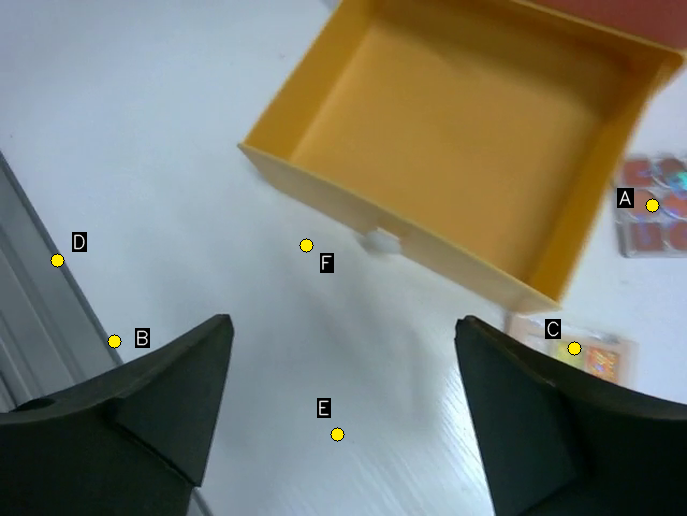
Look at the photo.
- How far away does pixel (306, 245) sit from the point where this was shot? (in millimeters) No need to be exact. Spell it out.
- two hundred seventy-six millimetres
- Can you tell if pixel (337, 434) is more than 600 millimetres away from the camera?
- no
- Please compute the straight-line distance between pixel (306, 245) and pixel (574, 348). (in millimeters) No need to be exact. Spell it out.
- one hundred seventy-five millimetres
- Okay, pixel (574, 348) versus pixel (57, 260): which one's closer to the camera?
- pixel (574, 348)
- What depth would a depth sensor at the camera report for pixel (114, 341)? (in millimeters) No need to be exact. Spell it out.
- two hundred seventy-three millimetres
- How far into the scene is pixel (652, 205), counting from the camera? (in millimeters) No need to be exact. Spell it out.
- two hundred sixty-one millimetres
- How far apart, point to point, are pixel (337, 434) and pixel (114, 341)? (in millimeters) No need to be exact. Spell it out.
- one hundred fifty-seven millimetres
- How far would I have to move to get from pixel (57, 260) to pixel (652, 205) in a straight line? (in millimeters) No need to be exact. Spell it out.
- three hundred ninety-five millimetres
